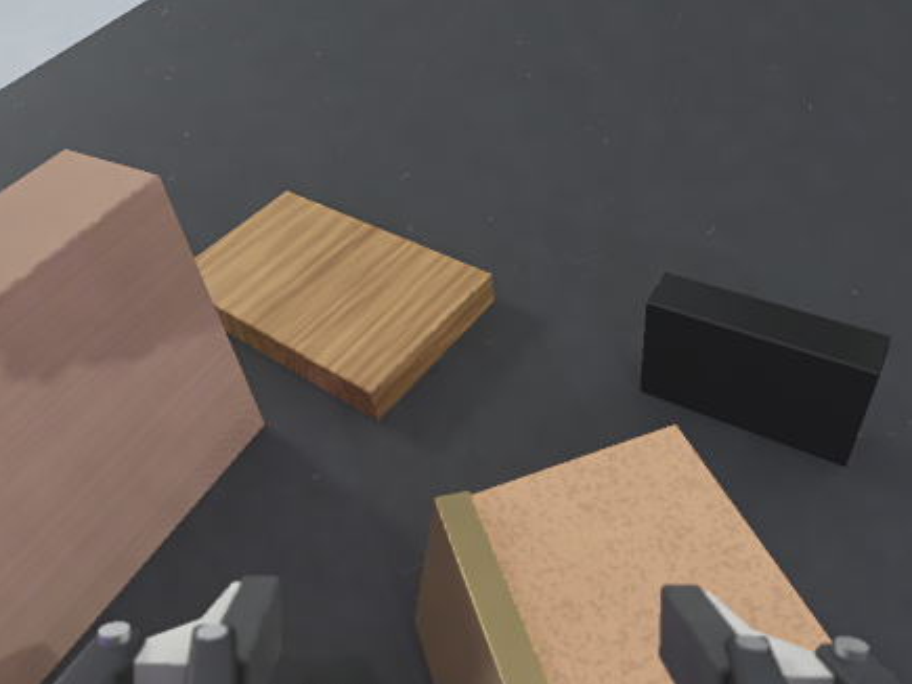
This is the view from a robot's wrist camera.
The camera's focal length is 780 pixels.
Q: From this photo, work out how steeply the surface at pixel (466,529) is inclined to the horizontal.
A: Around 13°
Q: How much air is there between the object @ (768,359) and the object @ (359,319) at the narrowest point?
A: Around 9.2 centimeters
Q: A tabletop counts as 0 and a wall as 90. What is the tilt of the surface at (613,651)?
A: Around 0°
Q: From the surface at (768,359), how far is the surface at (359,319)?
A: Around 19.0 centimeters
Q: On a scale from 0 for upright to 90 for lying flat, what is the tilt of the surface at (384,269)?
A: Around 90°
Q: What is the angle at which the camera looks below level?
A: Around 46°
